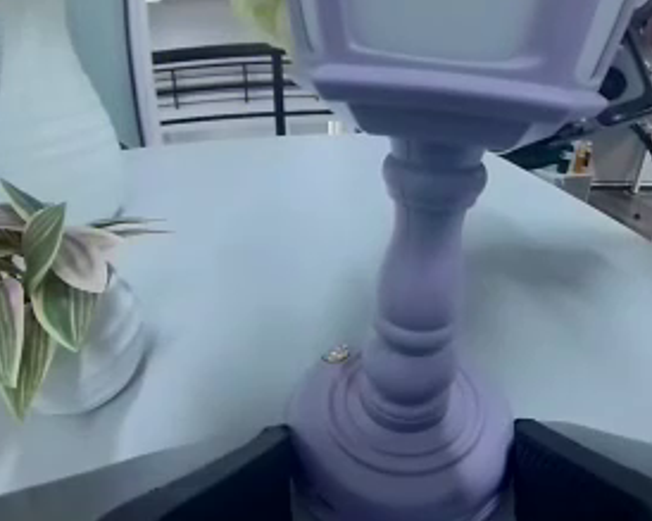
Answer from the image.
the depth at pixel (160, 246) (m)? 0.252 m
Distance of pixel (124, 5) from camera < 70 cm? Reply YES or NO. NO
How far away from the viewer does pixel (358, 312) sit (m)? 0.178 m
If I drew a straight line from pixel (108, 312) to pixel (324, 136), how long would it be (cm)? 47.5 cm
